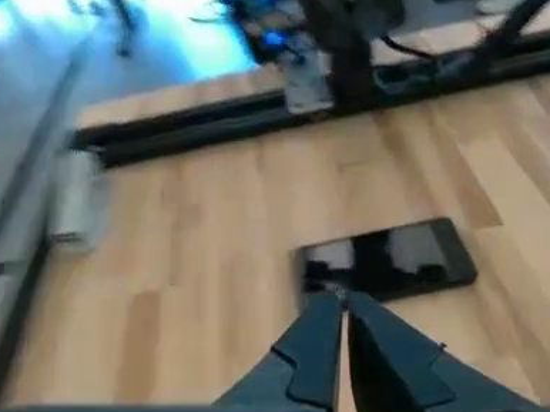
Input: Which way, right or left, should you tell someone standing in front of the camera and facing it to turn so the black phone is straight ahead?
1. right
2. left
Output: 2
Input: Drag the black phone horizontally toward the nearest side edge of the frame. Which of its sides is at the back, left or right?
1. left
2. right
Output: 1
